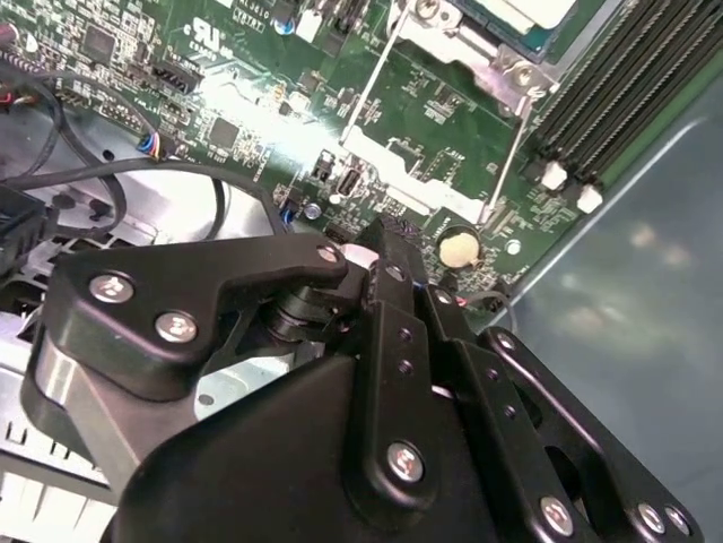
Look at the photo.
Say which is more distant from the camera: the point at column 33, row 507 or the point at column 342, row 268.

point at column 33, row 507

How far from the point at column 148, row 249 is the point at column 342, row 268? Report lengths in millimetres.

46

I want to know how far the point at column 630, row 32 is from the camera. Report lengths in millimetres.

169

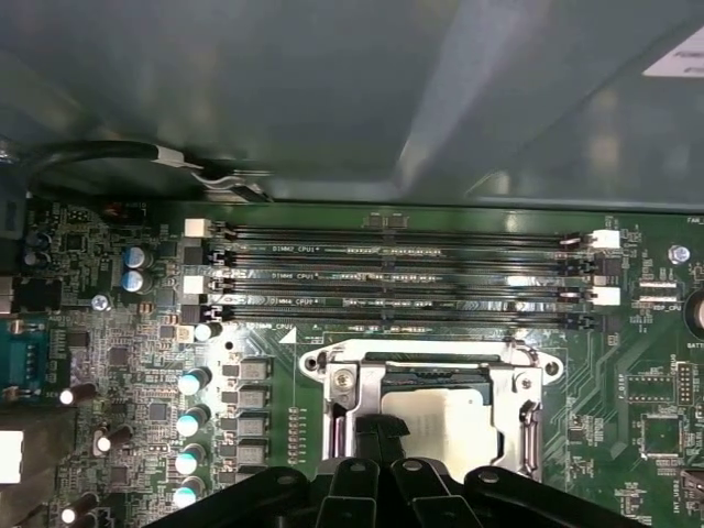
Say which is more distant from the camera: the point at column 289, row 66 or the point at column 290, row 284.

point at column 290, row 284

How far from the point at column 293, row 175 is the point at column 290, row 284? Report lengths in millimetres.

42

I want to know how far the point at column 293, row 175 is from the camera. Report lengths in millimetres.

155

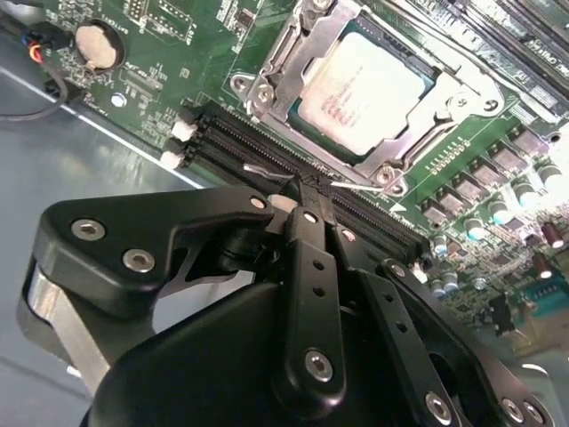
Say which is more distant from the camera: the point at column 300, row 82 or the point at column 142, row 275.

point at column 300, row 82

How far from the point at column 300, row 82 is the point at column 142, row 275? Report lengths in millimetres.

113

I want to know how far the point at column 483, row 380 is from the camera. Report lengths in millimetres.

84

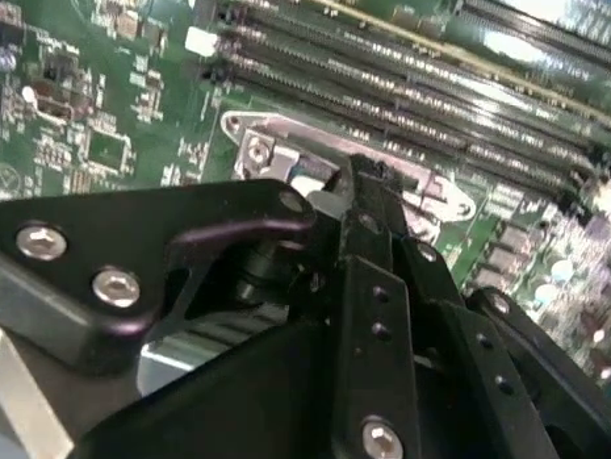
Say which is more distant from the camera: the point at column 585, row 172 or the point at column 270, row 199.

point at column 585, row 172

How far from the point at column 585, row 172 is the point at column 97, row 433? Report lengths in millimetres.

178

I want to know how far the point at column 55, row 136 is from the camera. Report lengths in millimetres.

208

